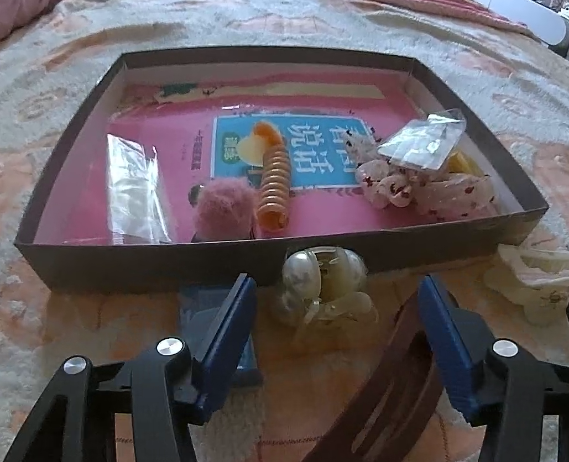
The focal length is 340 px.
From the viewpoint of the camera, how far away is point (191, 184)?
20.8cm

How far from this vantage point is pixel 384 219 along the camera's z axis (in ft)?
0.663

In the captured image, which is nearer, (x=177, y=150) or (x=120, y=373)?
(x=120, y=373)

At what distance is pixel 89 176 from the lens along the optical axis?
0.684ft

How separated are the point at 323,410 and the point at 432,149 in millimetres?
159

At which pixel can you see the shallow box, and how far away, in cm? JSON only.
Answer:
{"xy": [518, 227], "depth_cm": 17.1}

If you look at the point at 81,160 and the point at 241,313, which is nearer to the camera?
the point at 241,313

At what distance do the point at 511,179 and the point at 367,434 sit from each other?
7.60 inches

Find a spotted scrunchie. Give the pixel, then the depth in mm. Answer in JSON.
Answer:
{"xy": [424, 184], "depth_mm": 177}

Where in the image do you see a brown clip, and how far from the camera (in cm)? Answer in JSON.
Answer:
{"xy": [381, 405], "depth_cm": 11.5}

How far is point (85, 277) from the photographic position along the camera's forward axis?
0.144m

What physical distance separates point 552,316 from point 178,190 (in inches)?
9.40

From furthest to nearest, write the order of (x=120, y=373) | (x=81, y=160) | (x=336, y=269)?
(x=81, y=160)
(x=336, y=269)
(x=120, y=373)

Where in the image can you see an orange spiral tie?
[275, 184]

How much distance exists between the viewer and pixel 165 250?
0.442 feet

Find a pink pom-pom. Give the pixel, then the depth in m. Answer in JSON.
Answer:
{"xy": [222, 209], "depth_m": 0.158}

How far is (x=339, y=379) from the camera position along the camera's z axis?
0.447 ft

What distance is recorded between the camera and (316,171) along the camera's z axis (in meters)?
0.224

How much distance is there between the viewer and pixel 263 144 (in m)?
0.214

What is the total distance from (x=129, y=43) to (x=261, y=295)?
0.404 m

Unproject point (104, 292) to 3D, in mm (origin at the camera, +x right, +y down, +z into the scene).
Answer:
(-92, 32, 155)

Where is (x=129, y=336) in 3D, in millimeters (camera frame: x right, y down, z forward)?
(-73, 50, 143)
